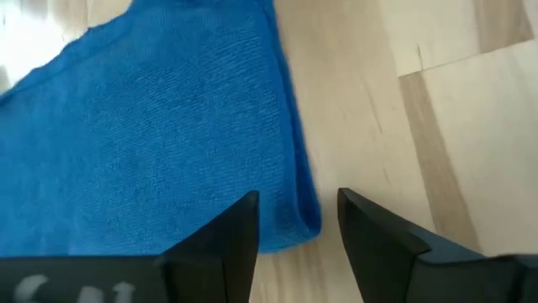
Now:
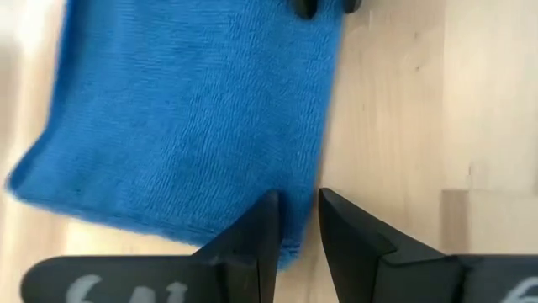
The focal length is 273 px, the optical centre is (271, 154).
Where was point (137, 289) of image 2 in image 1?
on the gripper
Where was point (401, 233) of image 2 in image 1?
on the gripper
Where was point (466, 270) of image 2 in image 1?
on the gripper
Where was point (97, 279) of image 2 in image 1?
on the gripper
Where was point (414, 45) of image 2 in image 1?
out of view
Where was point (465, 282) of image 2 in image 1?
on the gripper
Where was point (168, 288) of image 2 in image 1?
on the gripper
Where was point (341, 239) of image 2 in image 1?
on the gripper
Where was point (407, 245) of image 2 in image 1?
on the gripper
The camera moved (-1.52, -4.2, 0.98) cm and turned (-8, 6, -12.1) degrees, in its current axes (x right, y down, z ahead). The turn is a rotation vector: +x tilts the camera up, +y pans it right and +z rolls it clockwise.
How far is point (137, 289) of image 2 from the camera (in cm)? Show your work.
Same point in image 1: it moves with the camera, so can't triangulate
Depth ≈ 3.6 cm
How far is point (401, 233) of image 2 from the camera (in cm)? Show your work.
Same point in image 1: it moves with the camera, so can't triangulate
Depth ≈ 6.8 cm
